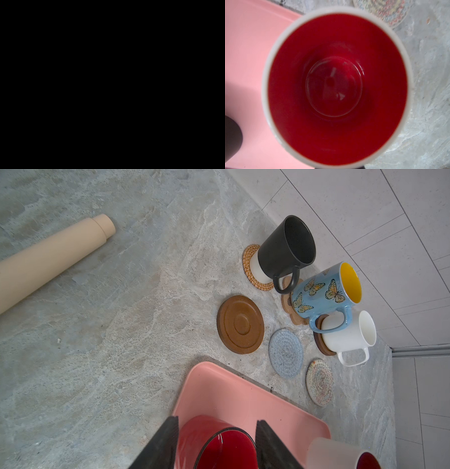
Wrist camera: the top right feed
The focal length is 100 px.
The surface at (x=234, y=127) lies at roughly 0.150 meters from the camera.
The z-distance from the camera to the surface at (x=442, y=89) is 0.210 meters.
In this image, the depth of the surface at (x=447, y=17) is roughly 0.196 meters.
